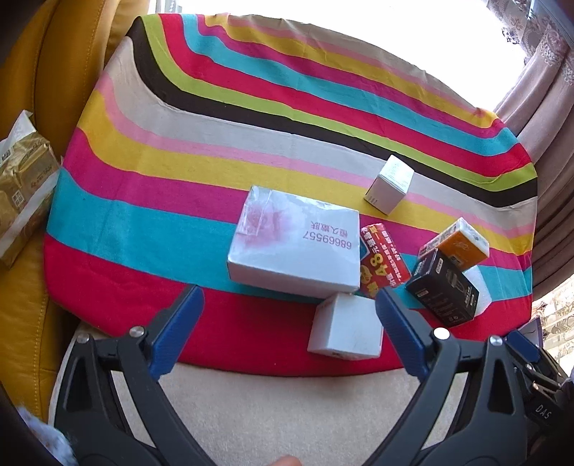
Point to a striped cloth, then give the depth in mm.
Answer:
(251,118), 302 mm

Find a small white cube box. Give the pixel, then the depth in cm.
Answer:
[346, 332], 12.5 cm

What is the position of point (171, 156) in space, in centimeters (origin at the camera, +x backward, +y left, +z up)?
(-22.9, 14.2, 8.2)

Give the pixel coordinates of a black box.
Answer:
(443, 292)

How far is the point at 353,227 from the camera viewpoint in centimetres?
16.2

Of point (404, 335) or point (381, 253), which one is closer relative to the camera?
point (404, 335)

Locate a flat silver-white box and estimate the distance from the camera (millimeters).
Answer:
(294, 244), 144 millimeters

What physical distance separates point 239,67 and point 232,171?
27.1 centimetres

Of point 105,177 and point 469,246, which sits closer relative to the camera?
point 469,246

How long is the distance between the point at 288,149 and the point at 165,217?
17.6 cm

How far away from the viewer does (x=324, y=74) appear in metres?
0.399

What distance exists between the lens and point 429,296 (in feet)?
0.591

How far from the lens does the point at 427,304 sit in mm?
187

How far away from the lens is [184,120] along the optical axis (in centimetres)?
26.1

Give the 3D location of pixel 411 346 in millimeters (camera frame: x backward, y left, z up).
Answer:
(-68, -48, -48)

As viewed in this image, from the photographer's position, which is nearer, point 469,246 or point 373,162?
point 469,246

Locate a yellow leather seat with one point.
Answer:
[43,79]

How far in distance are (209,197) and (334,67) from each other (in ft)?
1.374

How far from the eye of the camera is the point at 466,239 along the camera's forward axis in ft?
0.527

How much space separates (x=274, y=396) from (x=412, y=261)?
198 millimetres

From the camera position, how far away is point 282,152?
27.5cm

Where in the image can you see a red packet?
(384,256)

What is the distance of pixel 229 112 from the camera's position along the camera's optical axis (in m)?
0.295
